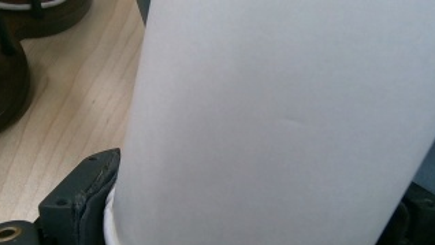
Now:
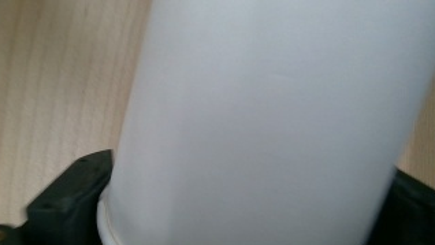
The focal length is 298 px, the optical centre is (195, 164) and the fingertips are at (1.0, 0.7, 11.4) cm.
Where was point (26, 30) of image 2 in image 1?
[58, 127]
